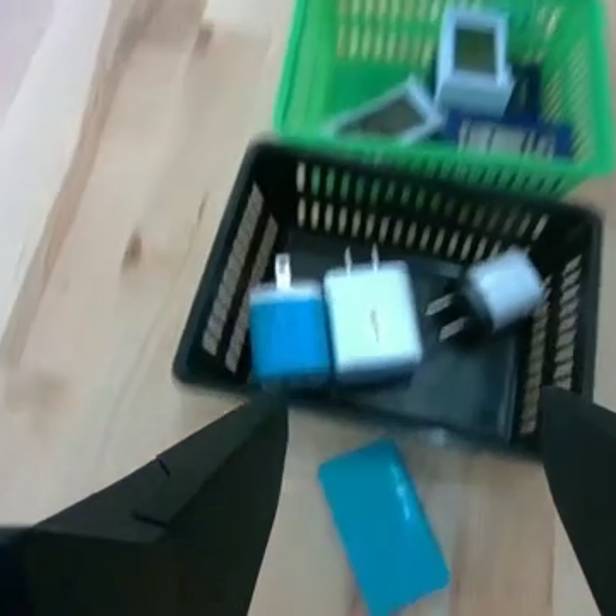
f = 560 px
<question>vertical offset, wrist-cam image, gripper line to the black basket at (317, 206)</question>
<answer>Approximately 13 millimeters up.</answer>
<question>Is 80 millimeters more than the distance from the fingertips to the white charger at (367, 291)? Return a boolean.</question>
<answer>False</answer>
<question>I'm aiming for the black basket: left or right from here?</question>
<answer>Should be left.</answer>
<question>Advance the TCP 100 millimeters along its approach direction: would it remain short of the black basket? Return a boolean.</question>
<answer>True</answer>
